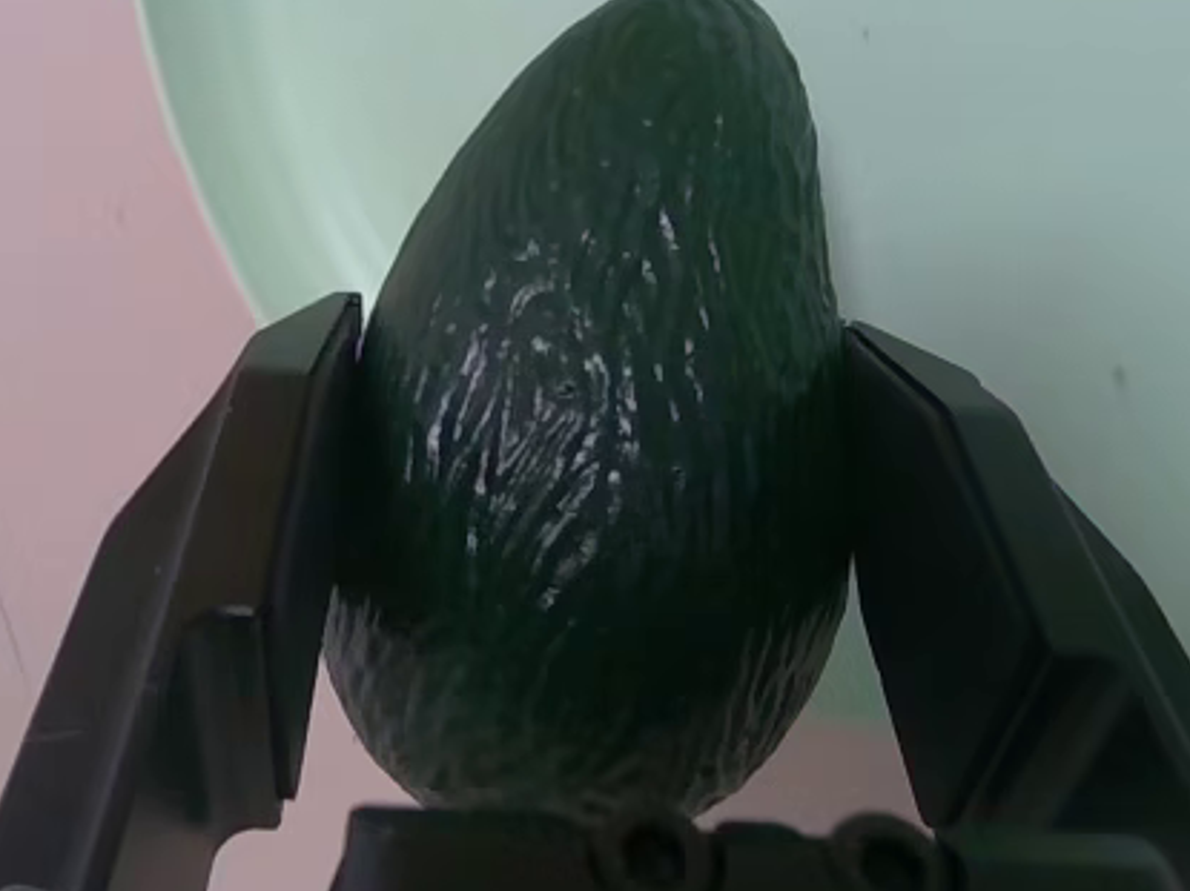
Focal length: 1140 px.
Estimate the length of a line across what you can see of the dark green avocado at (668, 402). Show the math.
Physical size ≈ 4.5 cm
Opposite edges: (358, 366), (839, 423)
Apparent size = √((839 − 358)² + (423 − 366)²) = 484 px
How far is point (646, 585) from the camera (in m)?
0.094
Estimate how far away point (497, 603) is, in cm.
9.5
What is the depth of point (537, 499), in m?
0.095
